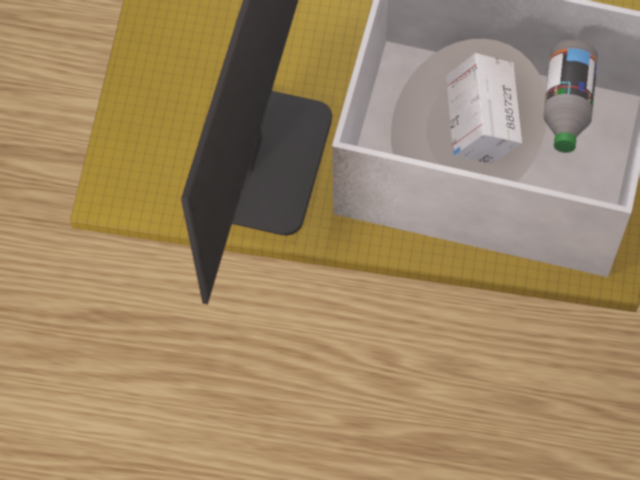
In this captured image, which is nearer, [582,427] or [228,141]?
[228,141]

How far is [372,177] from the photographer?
2389 millimetres

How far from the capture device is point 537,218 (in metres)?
2.374

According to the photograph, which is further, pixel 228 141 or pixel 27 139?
pixel 27 139

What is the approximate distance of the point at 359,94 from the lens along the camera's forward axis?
8.023 feet

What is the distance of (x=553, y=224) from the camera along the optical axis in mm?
2378

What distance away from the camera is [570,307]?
3.212 metres

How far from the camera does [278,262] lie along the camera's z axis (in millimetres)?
3255

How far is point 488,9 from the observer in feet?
8.157

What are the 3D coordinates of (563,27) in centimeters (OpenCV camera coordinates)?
(34.2, -29.9, 247.9)

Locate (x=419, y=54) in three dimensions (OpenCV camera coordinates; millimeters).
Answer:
(149, -277, 2632)

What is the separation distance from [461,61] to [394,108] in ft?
0.440

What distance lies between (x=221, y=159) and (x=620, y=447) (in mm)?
1197

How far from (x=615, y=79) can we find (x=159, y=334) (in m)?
1.041

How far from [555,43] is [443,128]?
0.661 ft

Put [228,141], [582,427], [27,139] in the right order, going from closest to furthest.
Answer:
[228,141]
[582,427]
[27,139]

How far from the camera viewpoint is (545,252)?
2468mm
